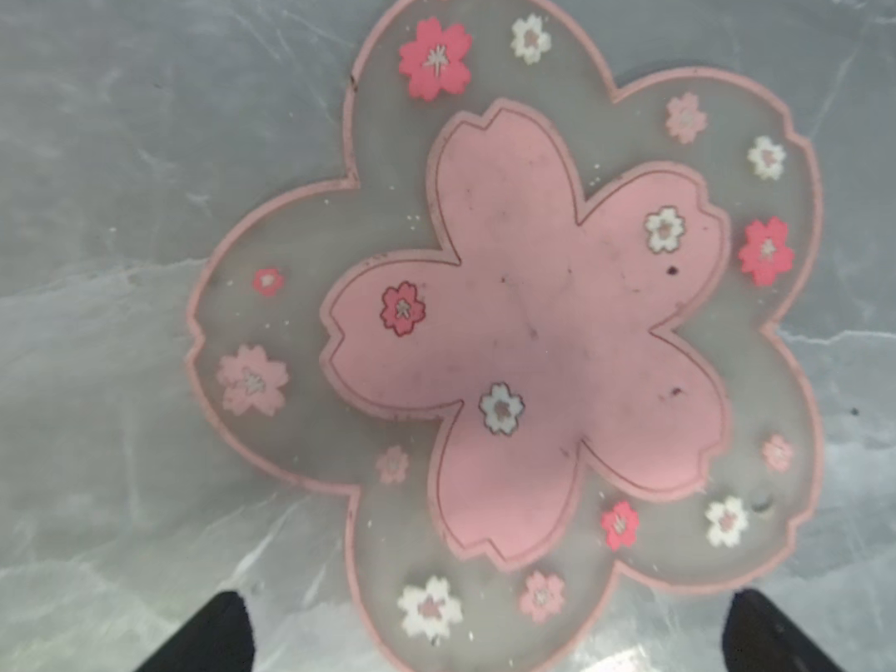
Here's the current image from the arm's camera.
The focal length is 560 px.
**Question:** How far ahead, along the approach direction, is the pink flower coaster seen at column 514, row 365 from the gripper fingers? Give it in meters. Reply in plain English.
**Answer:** The forward offset of the pink flower coaster seen at column 514, row 365 from the gripper's fingertips along the approach axis is 0.051 meters.

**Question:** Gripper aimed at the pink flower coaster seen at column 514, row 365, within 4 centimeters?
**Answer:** Yes.

